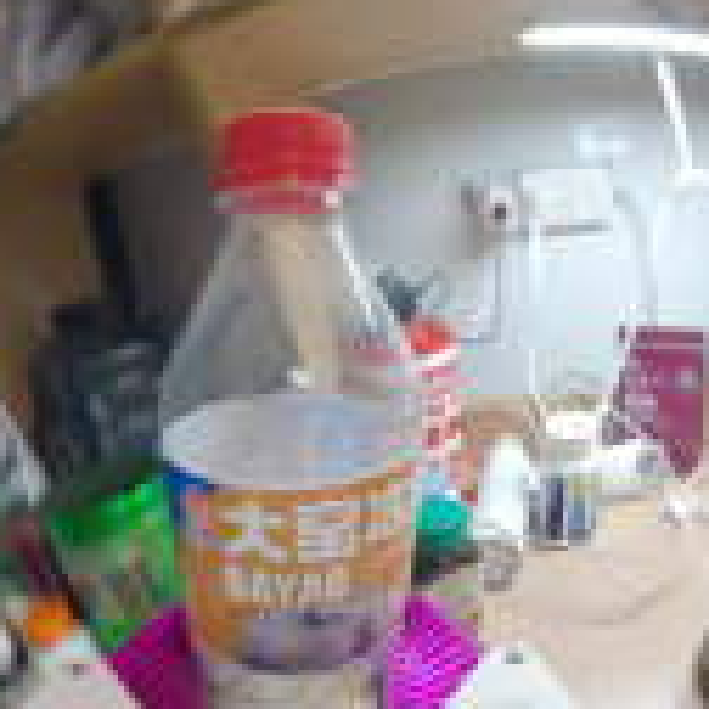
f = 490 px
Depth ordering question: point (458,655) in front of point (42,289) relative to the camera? yes
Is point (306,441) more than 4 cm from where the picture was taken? yes
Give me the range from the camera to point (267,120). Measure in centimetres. 8.0 cm
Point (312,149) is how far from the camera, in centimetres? 8.2 cm
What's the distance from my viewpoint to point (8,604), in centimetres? 30.3 cm
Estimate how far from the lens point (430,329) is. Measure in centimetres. 48.8 cm
